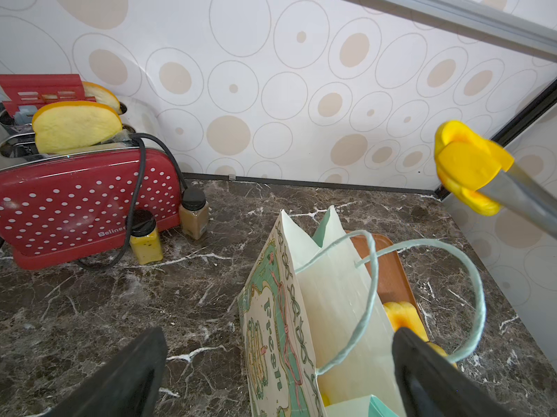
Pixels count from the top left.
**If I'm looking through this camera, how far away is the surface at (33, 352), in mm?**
about 331 millimeters

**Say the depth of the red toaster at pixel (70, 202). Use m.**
about 0.33 meters

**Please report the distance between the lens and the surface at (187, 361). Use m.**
about 0.37 meters

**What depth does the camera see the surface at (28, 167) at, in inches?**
about 11 inches

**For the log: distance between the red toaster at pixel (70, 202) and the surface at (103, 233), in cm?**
about 9 centimeters

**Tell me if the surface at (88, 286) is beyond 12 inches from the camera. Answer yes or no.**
yes

